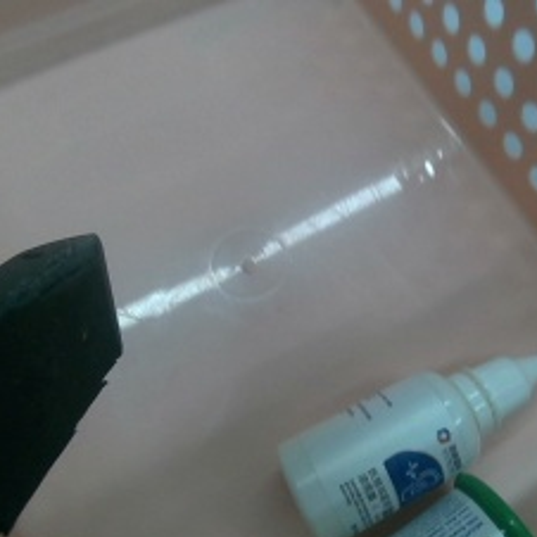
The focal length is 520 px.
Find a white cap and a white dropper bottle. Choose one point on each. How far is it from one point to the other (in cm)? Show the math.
White cap: pixel (497, 386), depth ≈ 14.8 cm
White dropper bottle: pixel (395, 445), depth ≈ 13.5 cm
Difference in the image plane ≈ 3.3 cm
Depth difference = 14.8 - 13.5 = 1.3 cm
Straight-line distance = √(difference in the image plane² + depth difference²) = √(3.3² + 1.3²) = 3.5 cm
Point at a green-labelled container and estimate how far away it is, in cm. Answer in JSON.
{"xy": [469, 535], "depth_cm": 12.5}
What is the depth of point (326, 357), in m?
0.172
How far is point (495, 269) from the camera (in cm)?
18.5
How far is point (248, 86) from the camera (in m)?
0.202
